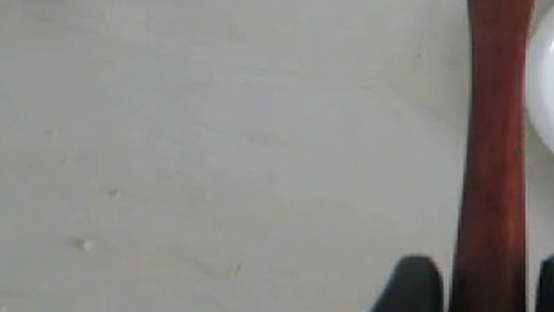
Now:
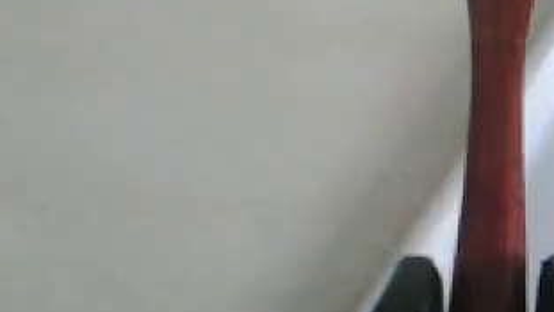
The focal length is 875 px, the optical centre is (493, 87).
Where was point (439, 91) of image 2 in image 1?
out of view
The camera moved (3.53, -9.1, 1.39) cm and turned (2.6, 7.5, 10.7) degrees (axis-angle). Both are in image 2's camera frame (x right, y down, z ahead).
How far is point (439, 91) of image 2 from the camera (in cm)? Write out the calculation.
In image 1: out of view, so can't triangulate
Depth by eye ≈ 28.0 cm
